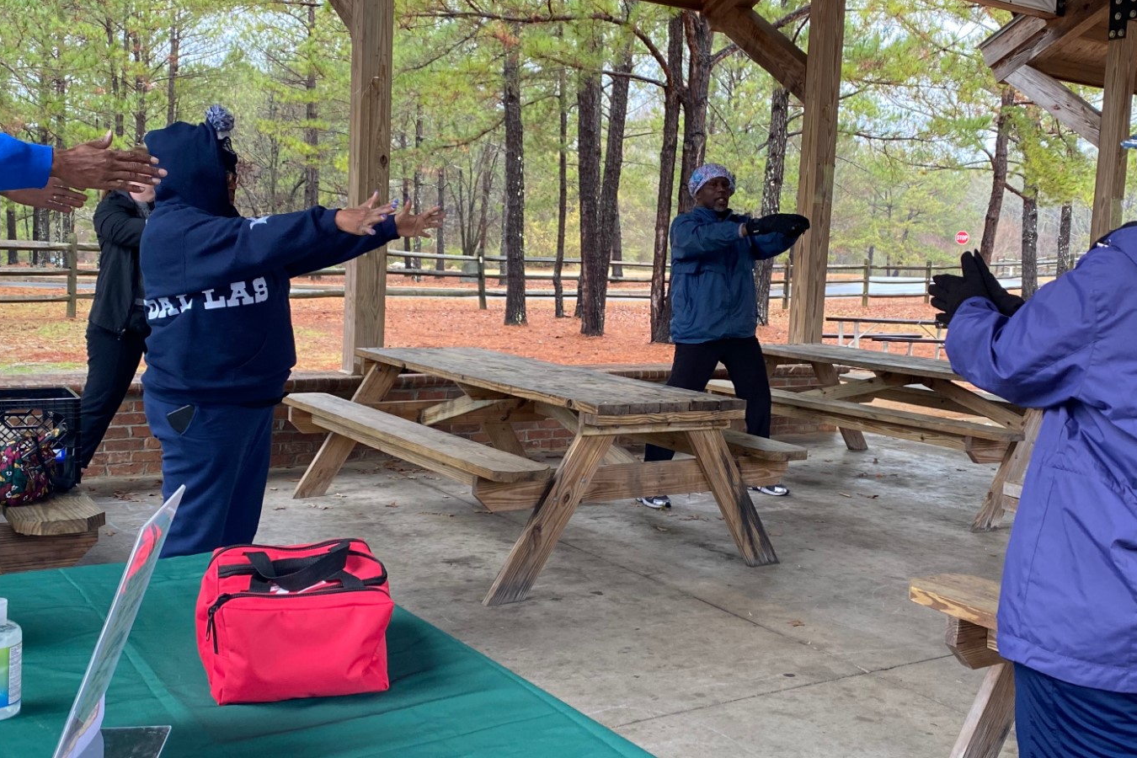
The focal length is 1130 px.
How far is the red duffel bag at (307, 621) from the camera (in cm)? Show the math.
Edges: (195, 617), (391, 617)
Real size ≈ 29.4 cm
Size in pixels = 391 - 195 = 196 px
Depth = focal length · real size / size in pixels = 1130 · 29.4 / 196 = 169.5 cm
